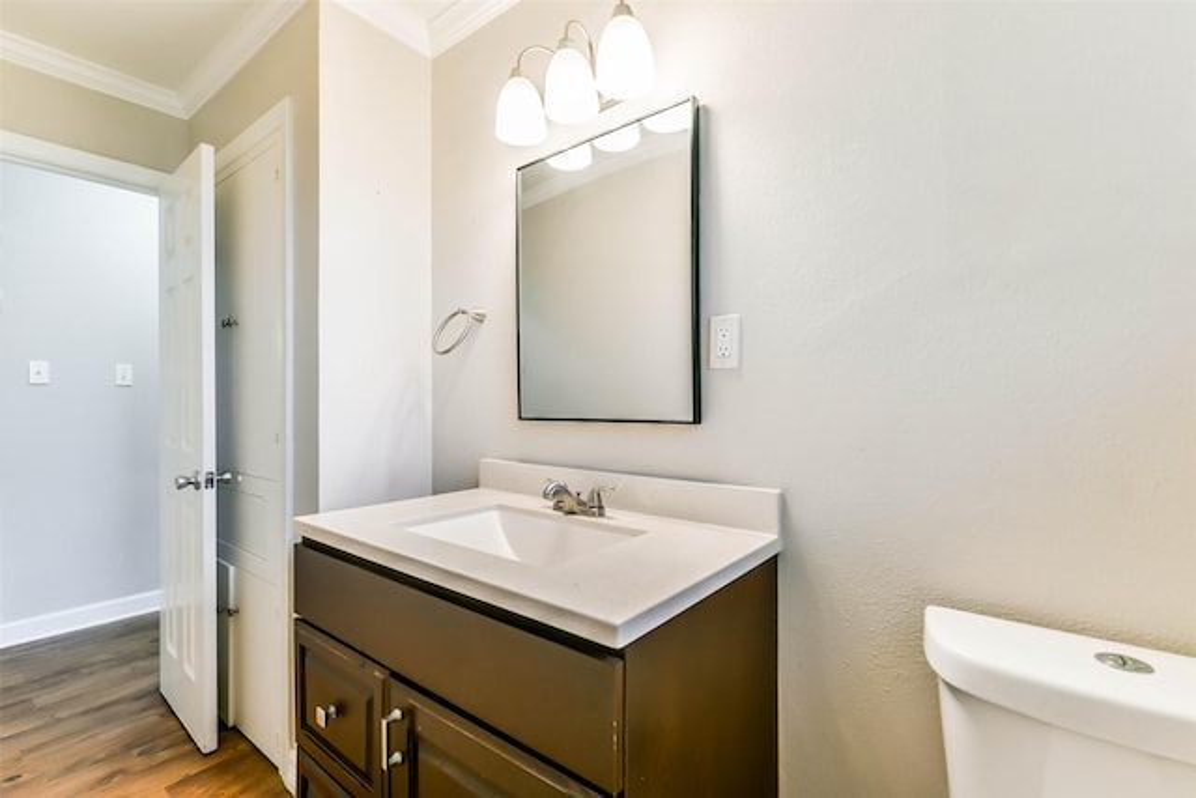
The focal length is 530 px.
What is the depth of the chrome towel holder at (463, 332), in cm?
157.3
